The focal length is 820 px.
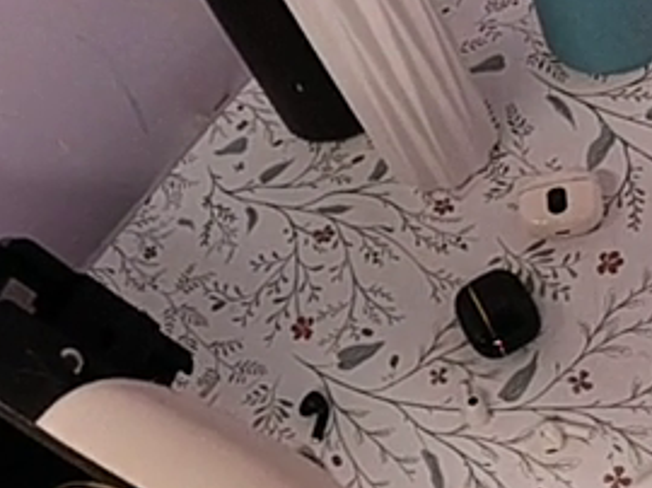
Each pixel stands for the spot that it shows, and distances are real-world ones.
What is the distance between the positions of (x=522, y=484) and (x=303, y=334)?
18.8cm

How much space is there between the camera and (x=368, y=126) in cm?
53.2

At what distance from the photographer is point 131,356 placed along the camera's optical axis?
0.693ft

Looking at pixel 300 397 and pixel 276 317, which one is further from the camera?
pixel 276 317

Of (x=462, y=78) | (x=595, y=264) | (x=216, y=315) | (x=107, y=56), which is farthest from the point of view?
(x=107, y=56)

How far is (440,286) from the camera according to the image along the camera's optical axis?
0.523 metres

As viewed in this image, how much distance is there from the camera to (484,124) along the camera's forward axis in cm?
54.5

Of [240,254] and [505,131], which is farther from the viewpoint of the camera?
[240,254]

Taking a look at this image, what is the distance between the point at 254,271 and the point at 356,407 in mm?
149

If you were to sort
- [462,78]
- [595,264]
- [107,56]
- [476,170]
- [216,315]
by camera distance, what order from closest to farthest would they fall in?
[595,264]
[462,78]
[476,170]
[216,315]
[107,56]

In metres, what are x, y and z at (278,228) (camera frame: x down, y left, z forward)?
(-0.012, 0.035, 0.619)

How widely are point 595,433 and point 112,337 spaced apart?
0.304 meters

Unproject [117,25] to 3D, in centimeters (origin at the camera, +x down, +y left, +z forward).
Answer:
(-19.9, 18.9, 71.5)

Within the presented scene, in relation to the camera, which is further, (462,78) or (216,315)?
(216,315)

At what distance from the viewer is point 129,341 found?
0.210 metres

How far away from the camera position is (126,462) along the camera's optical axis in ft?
0.330

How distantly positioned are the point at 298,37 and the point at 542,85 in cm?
18.0

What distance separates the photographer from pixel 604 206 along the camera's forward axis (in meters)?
0.500

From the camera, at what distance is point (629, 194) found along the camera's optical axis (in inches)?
19.55

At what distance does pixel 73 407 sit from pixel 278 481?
3.1 cm

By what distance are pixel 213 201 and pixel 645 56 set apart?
355 mm

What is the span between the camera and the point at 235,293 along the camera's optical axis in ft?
1.967

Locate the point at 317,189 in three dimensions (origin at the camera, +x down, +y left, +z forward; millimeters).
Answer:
(-41, 6, 624)
